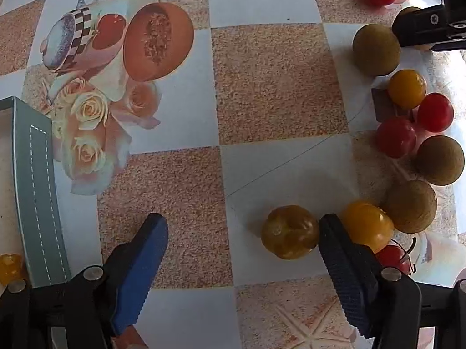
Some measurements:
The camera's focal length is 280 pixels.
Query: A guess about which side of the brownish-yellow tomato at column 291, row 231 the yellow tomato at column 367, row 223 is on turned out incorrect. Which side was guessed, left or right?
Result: left
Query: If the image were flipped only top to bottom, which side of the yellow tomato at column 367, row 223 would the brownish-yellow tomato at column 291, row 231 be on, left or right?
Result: left
